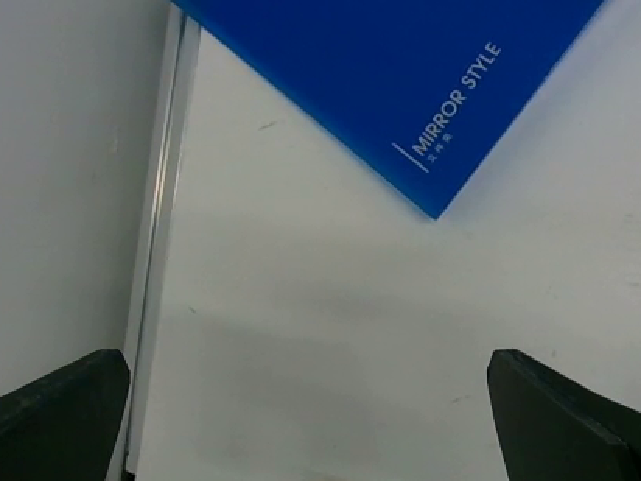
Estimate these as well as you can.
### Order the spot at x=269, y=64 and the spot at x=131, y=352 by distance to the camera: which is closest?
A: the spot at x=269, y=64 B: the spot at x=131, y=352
A: the spot at x=269, y=64

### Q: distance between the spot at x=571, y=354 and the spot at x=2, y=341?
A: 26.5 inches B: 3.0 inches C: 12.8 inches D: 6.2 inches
C: 12.8 inches

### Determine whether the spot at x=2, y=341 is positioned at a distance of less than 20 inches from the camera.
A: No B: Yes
B: Yes

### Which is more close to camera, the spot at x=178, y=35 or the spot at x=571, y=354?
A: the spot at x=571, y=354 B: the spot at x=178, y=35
A: the spot at x=571, y=354

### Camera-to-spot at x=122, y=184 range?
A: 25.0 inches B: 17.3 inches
B: 17.3 inches

